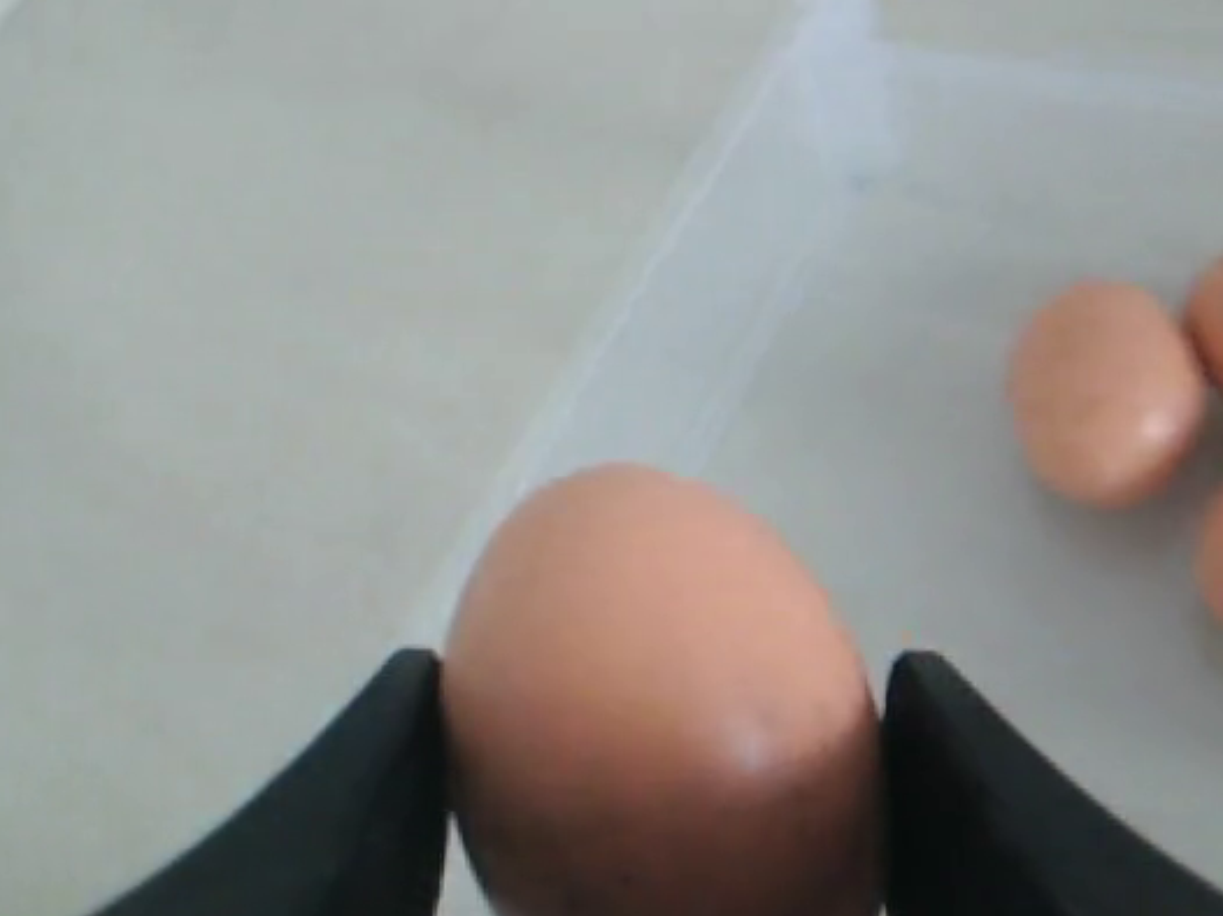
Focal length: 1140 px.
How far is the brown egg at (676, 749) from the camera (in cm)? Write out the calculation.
Physical size ≈ 3.8 cm
Edge pixels: (454, 760), (877, 740)
Size in the image = √((877 - 454)² + (760 - 740)²) = 423 px
Depth = focal length · physical size / size in the image = 1140 · 3.8 / 423 = 10.2 cm
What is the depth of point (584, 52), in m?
0.475
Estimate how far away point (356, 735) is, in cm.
9.6
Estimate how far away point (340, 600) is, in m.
0.381
